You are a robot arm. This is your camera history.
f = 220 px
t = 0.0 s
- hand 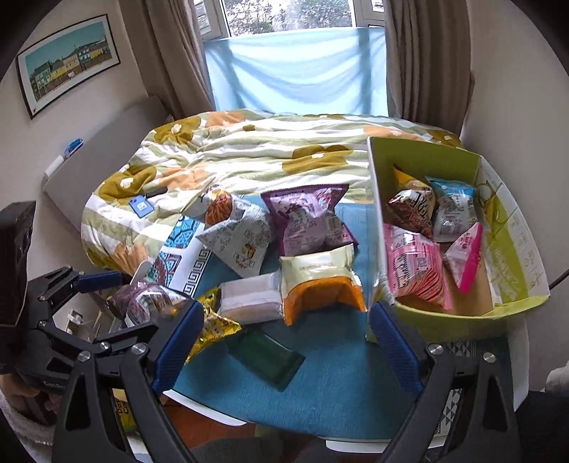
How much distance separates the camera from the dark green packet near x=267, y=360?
24.7 cm

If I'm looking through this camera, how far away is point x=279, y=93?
122.5 cm

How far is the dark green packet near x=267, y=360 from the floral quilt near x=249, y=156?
84.5 cm

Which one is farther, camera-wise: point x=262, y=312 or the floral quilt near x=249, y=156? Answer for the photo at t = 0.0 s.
The floral quilt near x=249, y=156

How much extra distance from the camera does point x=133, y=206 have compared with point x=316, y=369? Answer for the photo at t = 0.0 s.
53.8 cm

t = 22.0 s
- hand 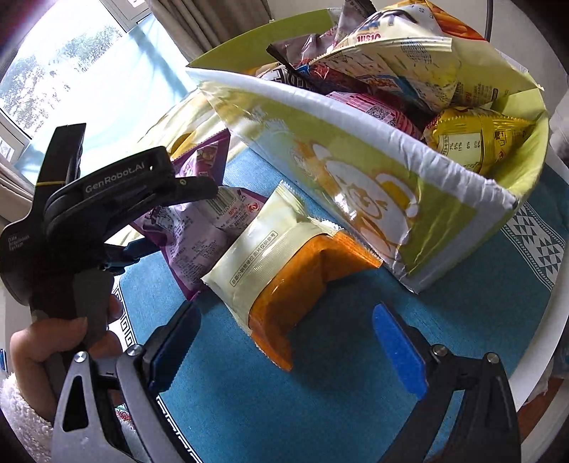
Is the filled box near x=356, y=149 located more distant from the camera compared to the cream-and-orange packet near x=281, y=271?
No

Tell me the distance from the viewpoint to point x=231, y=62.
18.2 cm

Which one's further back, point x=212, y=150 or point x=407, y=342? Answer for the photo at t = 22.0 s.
Point x=212, y=150

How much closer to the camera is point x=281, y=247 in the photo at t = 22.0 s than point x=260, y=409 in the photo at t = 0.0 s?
8.5 cm

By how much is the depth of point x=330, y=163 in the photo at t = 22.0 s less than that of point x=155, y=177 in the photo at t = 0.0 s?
74.6 cm

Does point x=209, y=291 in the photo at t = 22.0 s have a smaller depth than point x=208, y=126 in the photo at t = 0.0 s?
Yes

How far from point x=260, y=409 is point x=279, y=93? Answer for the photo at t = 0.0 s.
158.1 cm

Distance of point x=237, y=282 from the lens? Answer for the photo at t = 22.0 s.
12.2 cm

